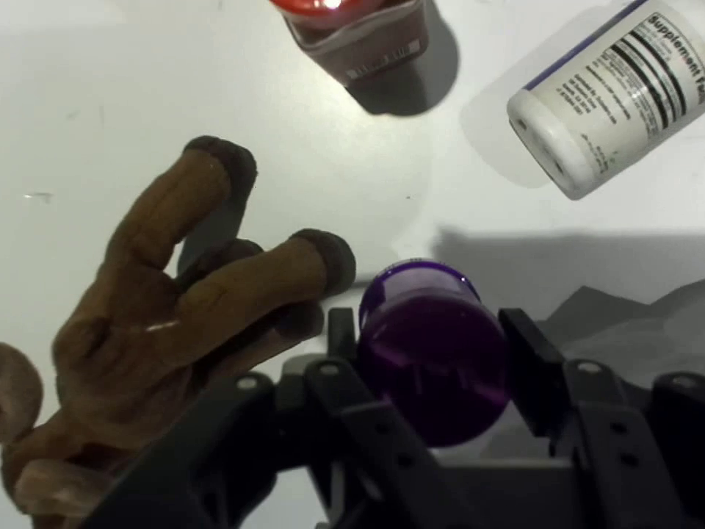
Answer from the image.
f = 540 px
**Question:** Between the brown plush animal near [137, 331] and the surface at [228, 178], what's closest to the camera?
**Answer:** The brown plush animal near [137, 331].

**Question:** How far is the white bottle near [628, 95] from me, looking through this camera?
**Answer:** Roughly 18.8 centimetres.

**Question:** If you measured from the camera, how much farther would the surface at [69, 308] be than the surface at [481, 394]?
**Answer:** Roughly 14.4 centimetres.

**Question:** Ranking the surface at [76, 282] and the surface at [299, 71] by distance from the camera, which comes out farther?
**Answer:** The surface at [76, 282].

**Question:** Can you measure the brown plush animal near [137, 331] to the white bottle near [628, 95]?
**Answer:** Roughly 19.2 centimetres.

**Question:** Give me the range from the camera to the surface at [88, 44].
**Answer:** Roughly 26.6 centimetres.

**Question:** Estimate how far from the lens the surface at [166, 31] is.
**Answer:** Roughly 25.8 centimetres.

